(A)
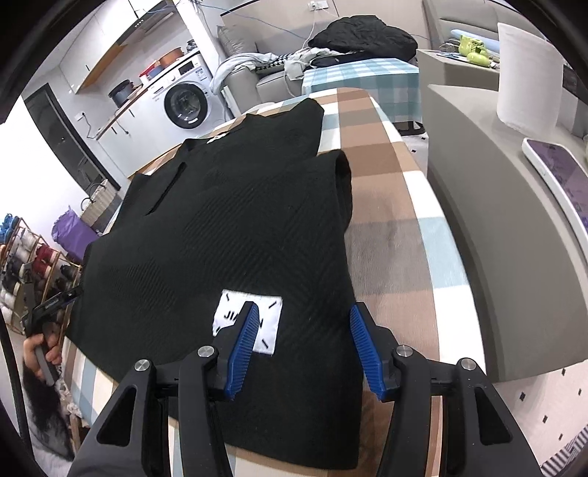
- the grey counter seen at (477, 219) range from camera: 18 cm.
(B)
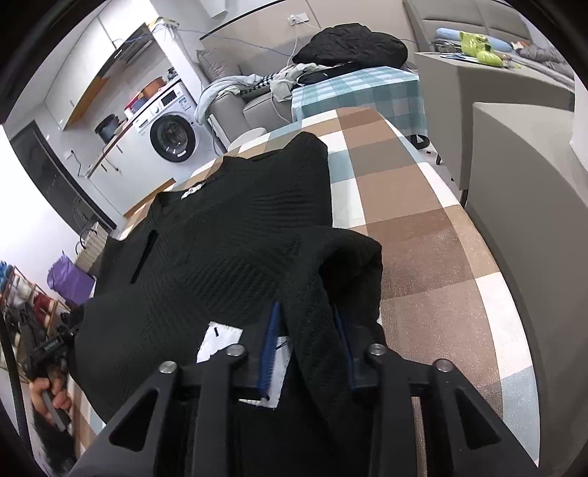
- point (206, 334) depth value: 14 cm.
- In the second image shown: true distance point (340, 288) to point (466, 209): 24 cm.
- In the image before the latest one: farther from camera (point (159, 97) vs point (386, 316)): Point (159, 97).
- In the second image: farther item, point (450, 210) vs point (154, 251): Point (154, 251).
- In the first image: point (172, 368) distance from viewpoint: 7 cm.
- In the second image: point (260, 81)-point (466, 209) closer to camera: Point (466, 209).
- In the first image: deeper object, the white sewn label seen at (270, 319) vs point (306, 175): Point (306, 175).
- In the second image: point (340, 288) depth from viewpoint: 12 cm.
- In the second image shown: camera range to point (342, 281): 13 cm.
